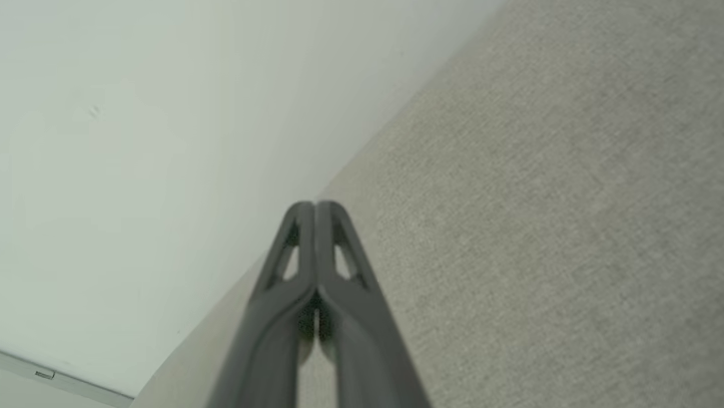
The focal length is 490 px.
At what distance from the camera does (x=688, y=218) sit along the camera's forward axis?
0.187 meters

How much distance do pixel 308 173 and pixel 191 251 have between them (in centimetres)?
25.3

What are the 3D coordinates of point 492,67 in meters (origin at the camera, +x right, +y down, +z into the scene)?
(0.092, -0.097, 0.357)

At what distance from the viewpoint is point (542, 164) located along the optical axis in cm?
25.7

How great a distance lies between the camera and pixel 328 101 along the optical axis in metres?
0.649

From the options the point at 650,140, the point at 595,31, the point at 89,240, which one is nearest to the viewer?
the point at 650,140

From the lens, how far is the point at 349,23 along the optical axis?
590 mm

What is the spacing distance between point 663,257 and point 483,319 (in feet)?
0.261

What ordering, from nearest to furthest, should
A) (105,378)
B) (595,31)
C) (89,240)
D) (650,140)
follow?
(650,140), (595,31), (89,240), (105,378)

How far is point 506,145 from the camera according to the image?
0.289m

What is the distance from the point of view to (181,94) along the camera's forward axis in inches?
24.72

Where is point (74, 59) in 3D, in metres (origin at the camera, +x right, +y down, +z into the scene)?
(-0.369, -0.186, 0.589)

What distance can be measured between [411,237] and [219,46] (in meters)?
0.409

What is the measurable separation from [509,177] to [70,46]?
1.882 feet

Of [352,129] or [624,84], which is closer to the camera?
[624,84]

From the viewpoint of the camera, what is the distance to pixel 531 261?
0.232 metres

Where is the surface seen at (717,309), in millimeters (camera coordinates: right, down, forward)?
(112, 33, 165)

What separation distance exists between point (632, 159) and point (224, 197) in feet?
1.996

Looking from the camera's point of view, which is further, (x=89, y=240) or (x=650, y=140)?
(x=89, y=240)

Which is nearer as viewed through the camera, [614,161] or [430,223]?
[614,161]

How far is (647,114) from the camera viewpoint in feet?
0.735

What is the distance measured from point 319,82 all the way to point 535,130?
0.404 meters

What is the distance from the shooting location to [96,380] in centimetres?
101.7
